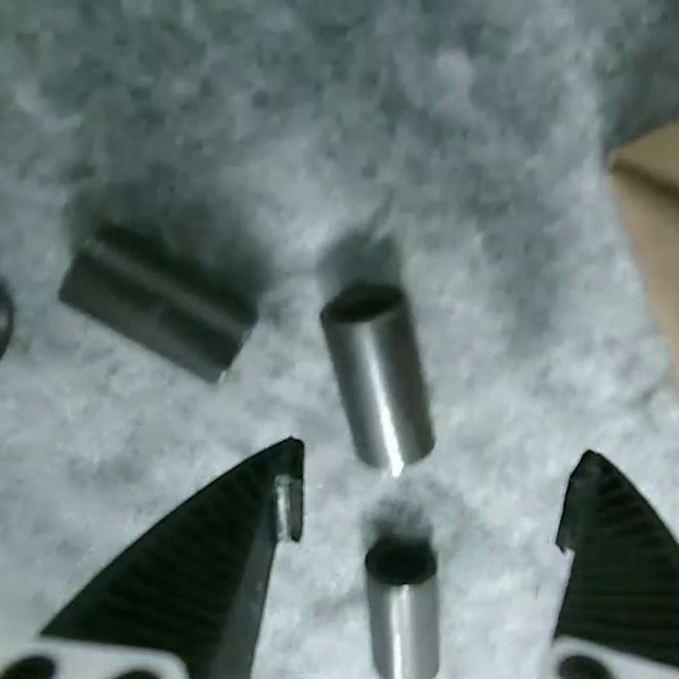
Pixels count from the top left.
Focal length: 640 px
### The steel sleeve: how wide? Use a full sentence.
The steel sleeve has a width of 1.7 cm.

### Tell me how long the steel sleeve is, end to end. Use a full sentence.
The physical length of the steel sleeve comes to roughly 3.8 cm.

